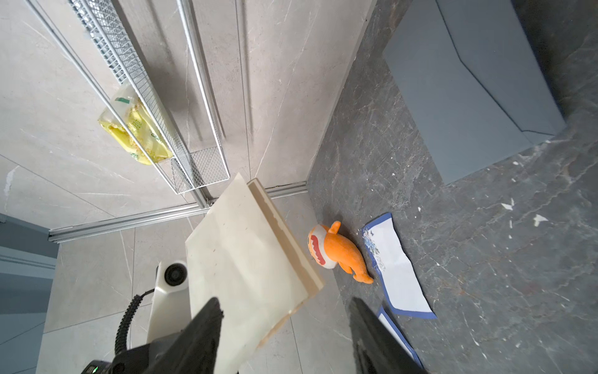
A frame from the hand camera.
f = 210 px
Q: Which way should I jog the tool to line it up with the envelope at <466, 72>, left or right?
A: right
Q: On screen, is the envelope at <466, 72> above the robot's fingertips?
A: yes
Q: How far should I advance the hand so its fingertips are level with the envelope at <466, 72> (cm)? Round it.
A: 20
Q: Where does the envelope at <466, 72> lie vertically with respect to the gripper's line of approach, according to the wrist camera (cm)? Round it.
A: up: 9
